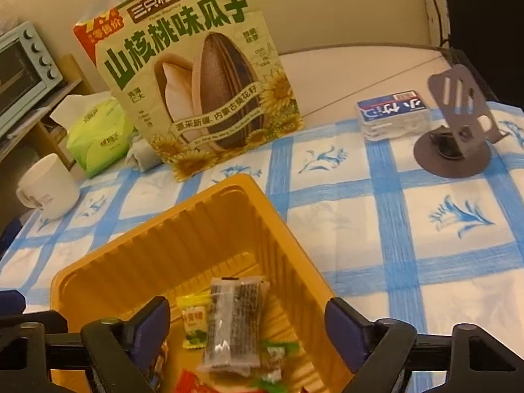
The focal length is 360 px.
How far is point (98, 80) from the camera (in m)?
1.256
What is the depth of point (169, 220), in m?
0.318
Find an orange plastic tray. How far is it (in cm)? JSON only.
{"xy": [199, 231], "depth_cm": 32.9}
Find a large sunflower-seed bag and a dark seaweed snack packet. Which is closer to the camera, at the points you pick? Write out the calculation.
Large sunflower-seed bag: at (196, 86), depth ≈ 40.2 cm
Dark seaweed snack packet: at (234, 326), depth ≈ 26.4 cm
Comparison: 26.4 < 40.2
Answer: dark seaweed snack packet
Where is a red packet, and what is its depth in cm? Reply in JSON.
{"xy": [199, 390], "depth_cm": 22.8}
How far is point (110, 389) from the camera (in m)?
0.062
